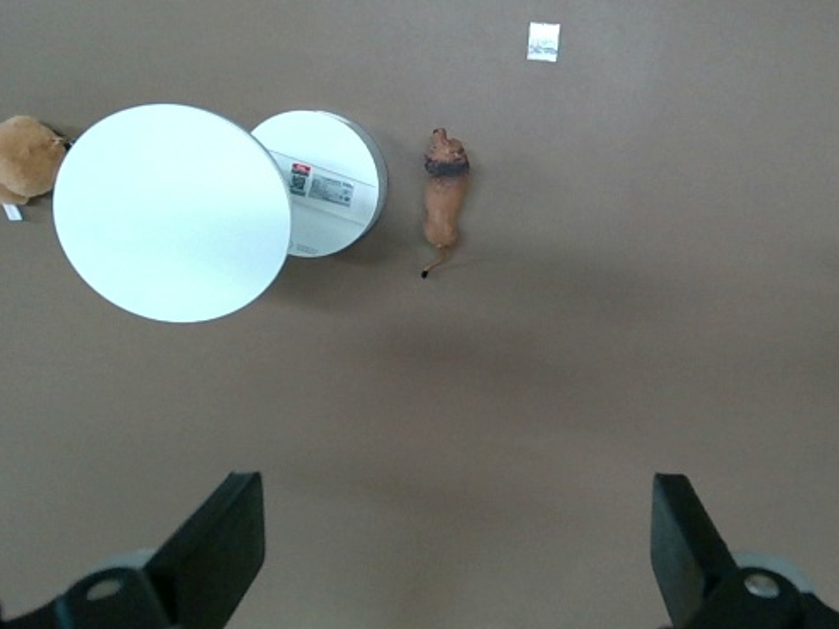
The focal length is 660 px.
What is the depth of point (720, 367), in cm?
58.3
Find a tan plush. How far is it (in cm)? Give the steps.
Location: (12, 162)
Edge pixels: (0, 125), (31, 197)
Apparent span = √((31 - 0)² + (197 - 125)²) = 78 px
Real span ≈ 5.9 cm
Distance = focal length × real span / apparent span = 660 × 5.9 / 78 = 49.9 cm
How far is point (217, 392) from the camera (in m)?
0.592
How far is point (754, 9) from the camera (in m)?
0.530
